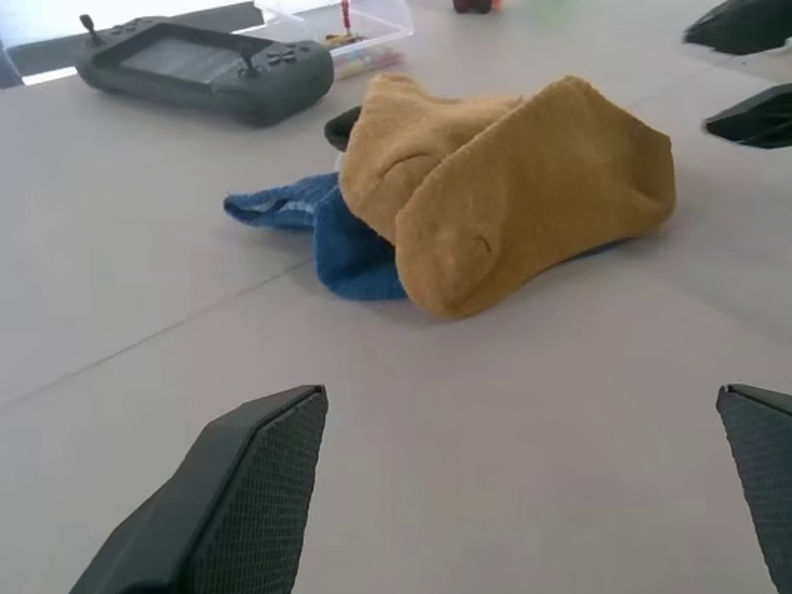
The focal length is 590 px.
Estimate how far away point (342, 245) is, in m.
0.273
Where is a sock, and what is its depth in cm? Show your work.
Position in the image: (566, 177)
Opposite edges: (494, 124), (560, 262)
Size in the image = sqrt((560 - 494)^2 + (262 - 124)^2) = 153 px
Actual size: about 7.3 cm
Depth = focal length * actual size / size in the image = 590 * 7.3 / 153 = 28.2 cm
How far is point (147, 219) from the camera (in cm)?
34.2
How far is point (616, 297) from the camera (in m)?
0.280
